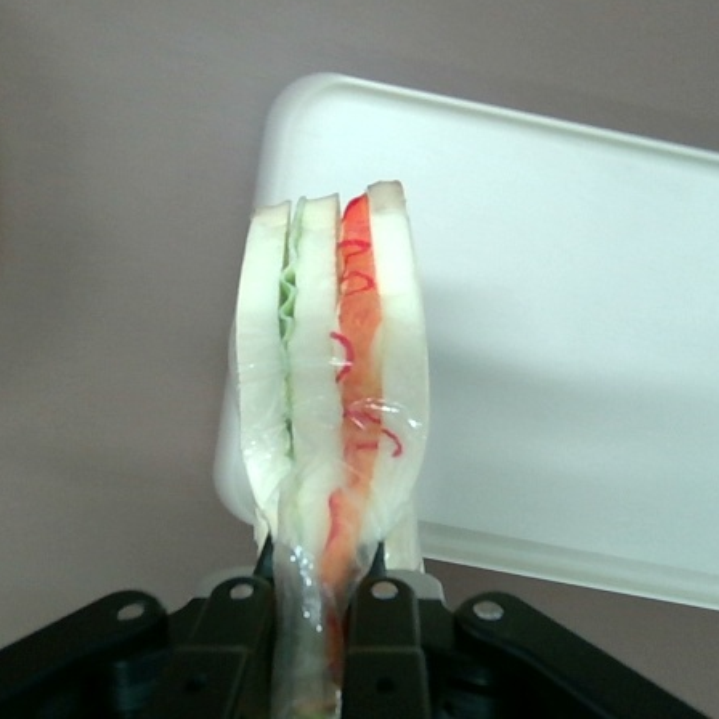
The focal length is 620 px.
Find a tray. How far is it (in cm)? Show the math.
Location: (657, 316)
Endpoints: (515, 572), (605, 130)
Apparent span = √((605 − 515)² + (572 − 130)²) = 451 px
Real span ≈ 27.2 cm
Distance = focal length × real span ÷ apparent span = 620 × 27.2 ÷ 451 = 37.4 cm
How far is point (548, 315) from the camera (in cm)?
36.5
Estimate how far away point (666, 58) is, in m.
0.339
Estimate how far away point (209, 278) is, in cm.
36.5
